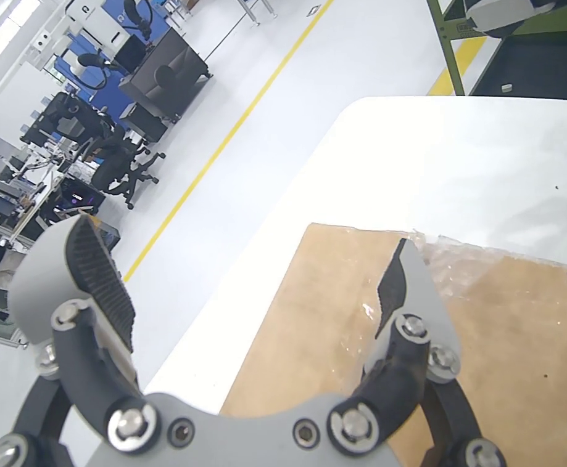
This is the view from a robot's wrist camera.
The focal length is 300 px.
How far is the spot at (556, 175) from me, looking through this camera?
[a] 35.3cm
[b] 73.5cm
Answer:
a
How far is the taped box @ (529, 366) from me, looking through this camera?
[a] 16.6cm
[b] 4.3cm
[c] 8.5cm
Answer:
a
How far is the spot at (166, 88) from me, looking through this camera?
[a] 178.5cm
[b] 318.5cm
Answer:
b
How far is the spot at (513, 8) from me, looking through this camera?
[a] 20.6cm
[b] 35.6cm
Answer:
a
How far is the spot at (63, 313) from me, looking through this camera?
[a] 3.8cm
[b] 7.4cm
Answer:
b
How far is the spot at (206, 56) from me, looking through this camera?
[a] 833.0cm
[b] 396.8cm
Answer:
b
